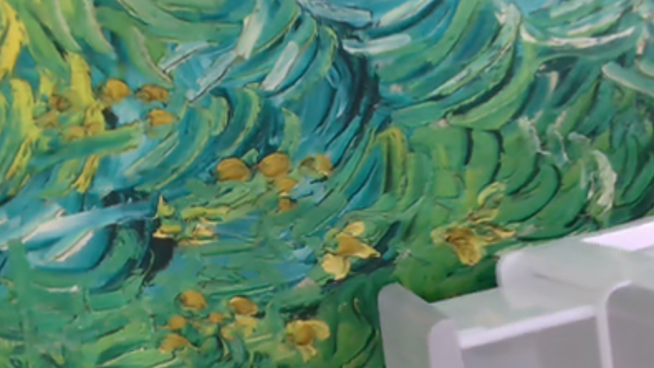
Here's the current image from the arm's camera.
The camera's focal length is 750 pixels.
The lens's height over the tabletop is 36.7 cm.
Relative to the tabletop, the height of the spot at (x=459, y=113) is 0.0 cm.
